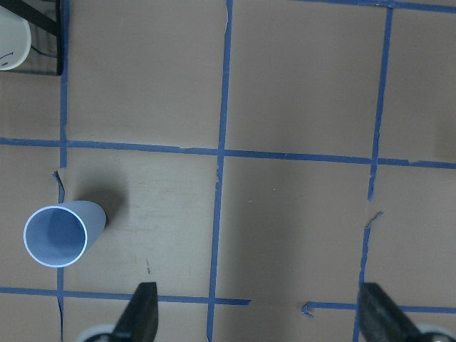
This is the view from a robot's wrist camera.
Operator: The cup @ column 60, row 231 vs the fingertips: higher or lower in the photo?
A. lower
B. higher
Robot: B
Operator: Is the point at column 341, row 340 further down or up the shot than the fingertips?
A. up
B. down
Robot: B
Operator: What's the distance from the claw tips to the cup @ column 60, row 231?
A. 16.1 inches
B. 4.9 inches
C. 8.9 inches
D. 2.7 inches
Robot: A
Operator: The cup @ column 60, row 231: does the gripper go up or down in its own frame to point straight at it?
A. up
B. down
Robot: B
